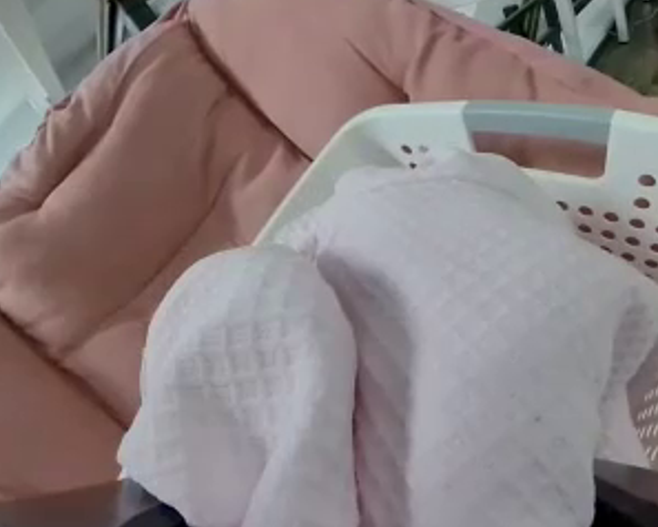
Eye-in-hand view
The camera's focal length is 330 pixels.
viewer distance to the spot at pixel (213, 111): 13 in
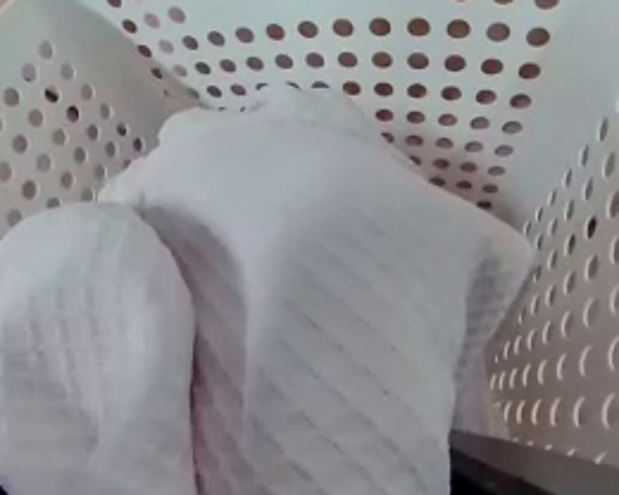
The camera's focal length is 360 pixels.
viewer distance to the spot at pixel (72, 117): 6 in
